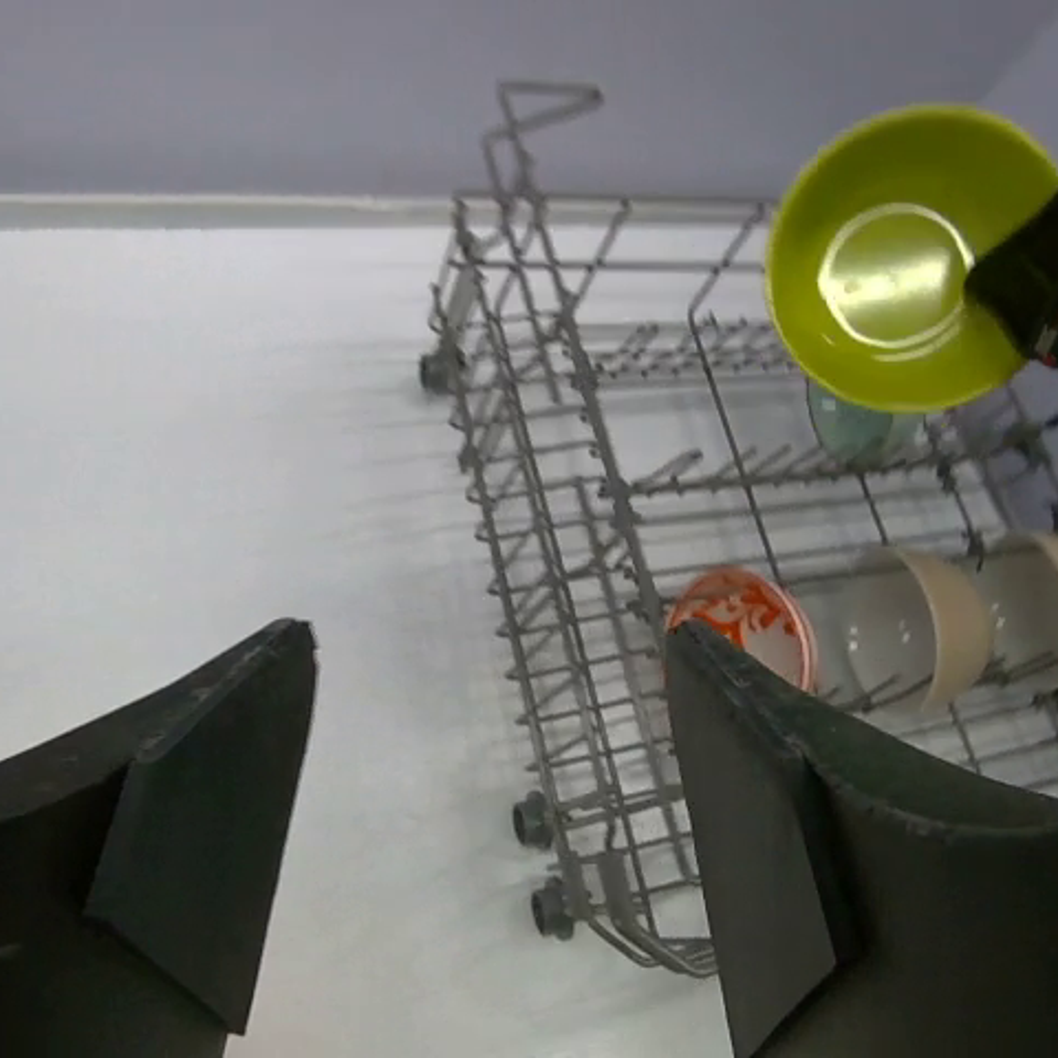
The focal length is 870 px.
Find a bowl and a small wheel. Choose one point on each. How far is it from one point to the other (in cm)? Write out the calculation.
Bowl: at (887, 219), depth ≈ 35.3 cm
Small wheel: at (554, 920), depth ≈ 50.3 cm
Offset across the image ≈ 37.9 cm
Depth offset = 50.3 - 35.3 = 15.0 cm
Straight-line distance = sqrt(offset across the image^2 + depth offset^2) = sqrt(37.9^2 + 15.0^2) = 40.8 cm
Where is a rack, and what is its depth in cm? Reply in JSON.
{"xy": [638, 450], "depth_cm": 68.7}
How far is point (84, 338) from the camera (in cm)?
60.2
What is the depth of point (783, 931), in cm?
8.6
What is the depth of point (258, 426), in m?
0.61
